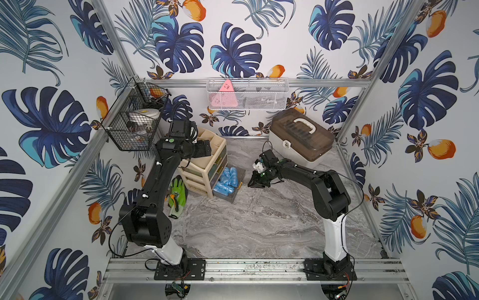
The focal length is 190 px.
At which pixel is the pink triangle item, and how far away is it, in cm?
(226, 94), 94.3 cm
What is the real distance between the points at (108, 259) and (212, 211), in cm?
46.8
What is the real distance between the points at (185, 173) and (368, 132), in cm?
97.0
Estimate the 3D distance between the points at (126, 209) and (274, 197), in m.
0.702
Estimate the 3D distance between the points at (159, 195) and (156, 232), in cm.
9.0
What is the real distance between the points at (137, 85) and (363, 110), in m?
1.221
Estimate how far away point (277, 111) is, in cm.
113.4
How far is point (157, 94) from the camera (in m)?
0.983
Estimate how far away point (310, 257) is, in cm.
79.7
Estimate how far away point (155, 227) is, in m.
0.443
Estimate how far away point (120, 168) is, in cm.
85.7
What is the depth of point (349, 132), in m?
1.179
